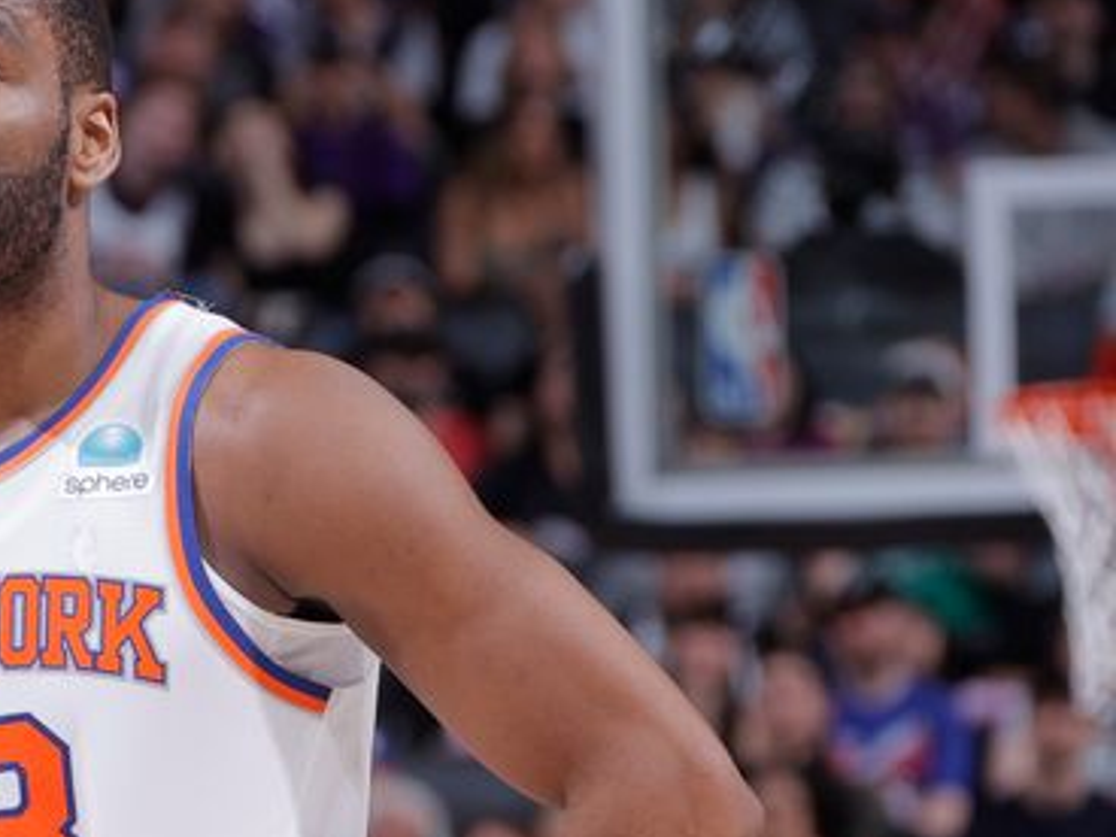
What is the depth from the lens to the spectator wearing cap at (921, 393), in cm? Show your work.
Edges: (921, 335), (921, 450)
Physical size across the view ≈ 25.9 cm
Size in the image = 450 − 335 = 115 px
Focal length ≈ 7560 px
Distance = focal length × physical size ÷ size in the image = 7560 × 25.9 ÷ 115 = 1702.6 cm
